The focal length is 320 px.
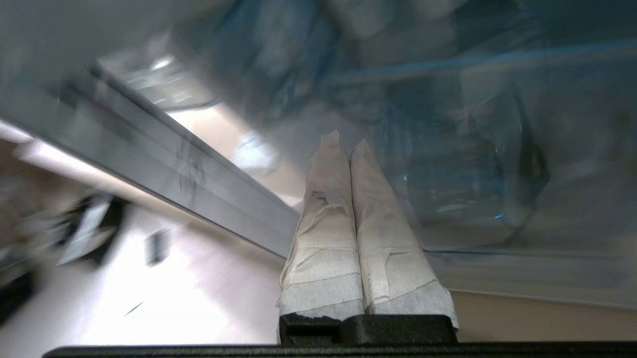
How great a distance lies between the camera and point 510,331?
0.346 meters

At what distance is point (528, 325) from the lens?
1.114 feet

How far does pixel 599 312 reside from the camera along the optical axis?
1.038 ft
